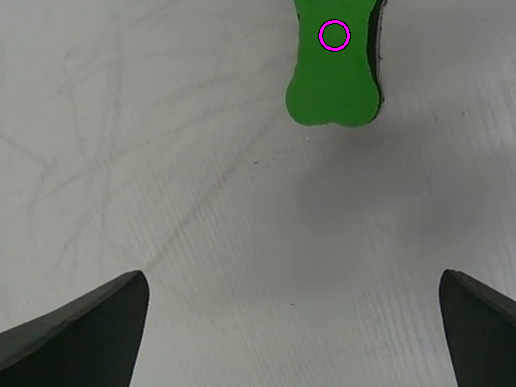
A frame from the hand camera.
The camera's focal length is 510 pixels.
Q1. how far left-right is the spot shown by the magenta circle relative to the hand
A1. Right: 1.7 centimeters

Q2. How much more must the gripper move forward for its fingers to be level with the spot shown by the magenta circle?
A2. Roughly 11.3 centimeters

